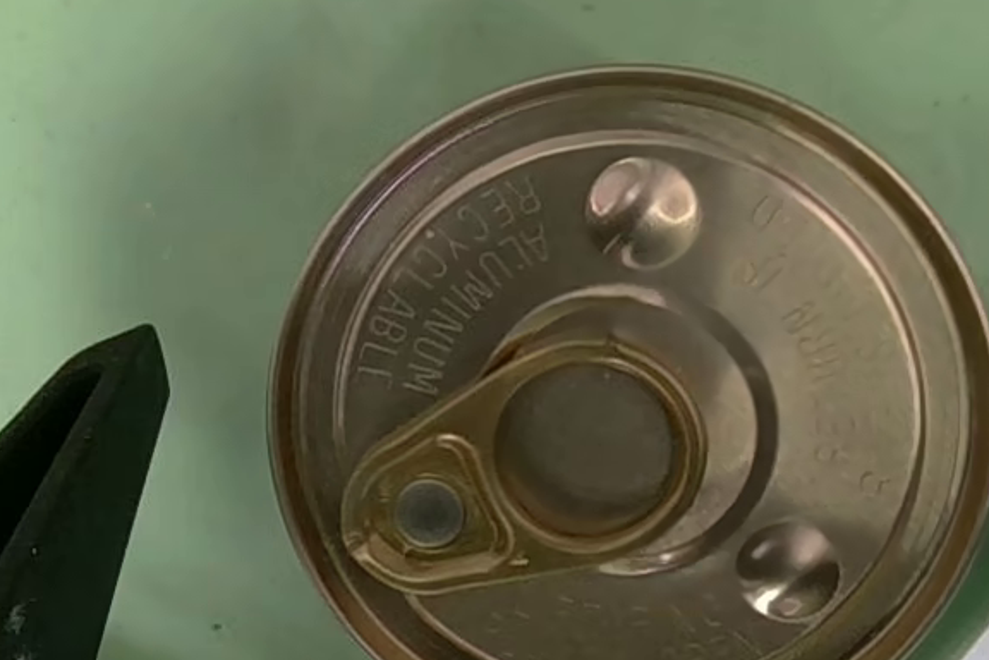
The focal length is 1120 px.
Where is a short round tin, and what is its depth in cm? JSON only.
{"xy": [639, 391], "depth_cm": 10.6}
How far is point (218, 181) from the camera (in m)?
0.141
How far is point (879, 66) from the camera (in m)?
0.130
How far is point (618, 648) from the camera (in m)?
0.116
